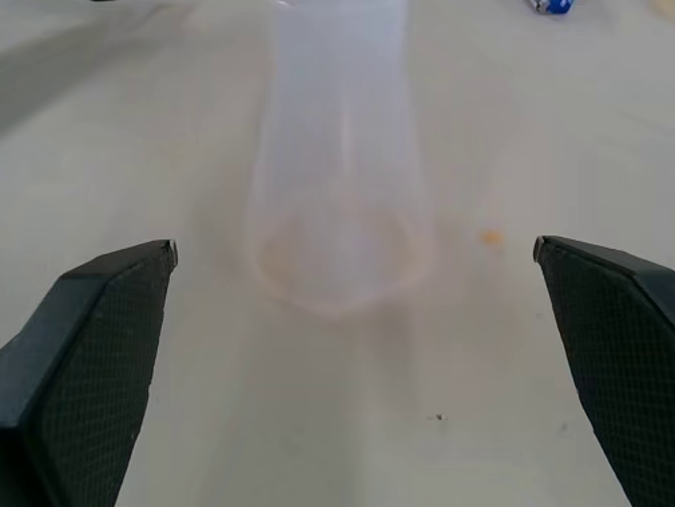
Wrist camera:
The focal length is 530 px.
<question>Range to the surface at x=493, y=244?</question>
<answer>25.0 centimeters</answer>
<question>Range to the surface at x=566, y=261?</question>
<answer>9.3 centimeters</answer>
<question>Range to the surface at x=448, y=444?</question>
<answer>18.1 centimeters</answer>
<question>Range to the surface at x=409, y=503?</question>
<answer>16.7 centimeters</answer>
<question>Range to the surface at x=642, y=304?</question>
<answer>7.1 centimeters</answer>
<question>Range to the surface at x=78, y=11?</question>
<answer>45.2 centimeters</answer>
